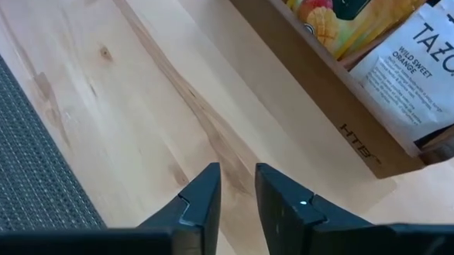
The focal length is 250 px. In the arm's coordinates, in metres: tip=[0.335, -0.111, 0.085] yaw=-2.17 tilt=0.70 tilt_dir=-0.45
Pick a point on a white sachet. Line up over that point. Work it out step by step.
White sachet: pixel (421, 58)
Going straight down, the gripper lands at: (247, 197)
Gap right in the picture: about 0.109 m
Gap up in the picture: about 0.074 m
Picture right, in the arm's axes = (cos(yaw), sin(yaw)) = (cos(-2.17), sin(-2.17)) = (-0.564, -0.826)
Picture up, in the arm's axes = (-sin(yaw), cos(yaw)) = (0.826, -0.564)
Move = gap right * picture right + gap up * picture up = 0.109 * (-0.564, -0.826) + 0.074 * (0.826, -0.564) = (0.000, -0.132) m
Goal = tip + move = (0.335, -0.111) + (0.000, -0.132) = (0.335, -0.243) m
Length of the move = sqrt(0.000^2 + (-0.132)^2) = 0.132 m
Already lined up (within 0.02 m)? 0.132 >= 0.02, so no
